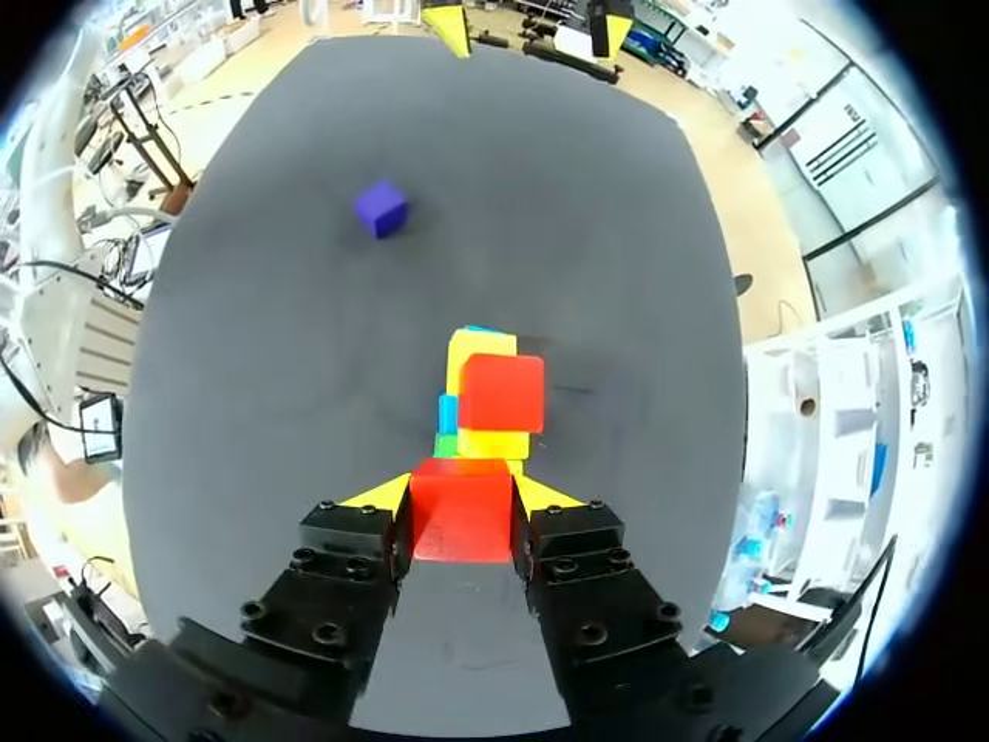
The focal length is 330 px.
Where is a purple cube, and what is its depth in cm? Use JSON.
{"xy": [382, 207], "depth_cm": 22.3}
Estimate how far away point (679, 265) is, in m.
0.308
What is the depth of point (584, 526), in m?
0.066
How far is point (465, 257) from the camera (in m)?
0.260
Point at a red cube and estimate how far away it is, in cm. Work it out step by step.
Position in the image: (502, 387)
Edge pixels: (460, 391), (542, 394)
Size in pixels = sqrt((542 - 460)^2 + (394 - 391)^2) = 82 px
Actual size ≈ 3.1 cm
Depth = focal length * actual size / size in pixels = 330 * 3.1 / 82 = 12.5 cm
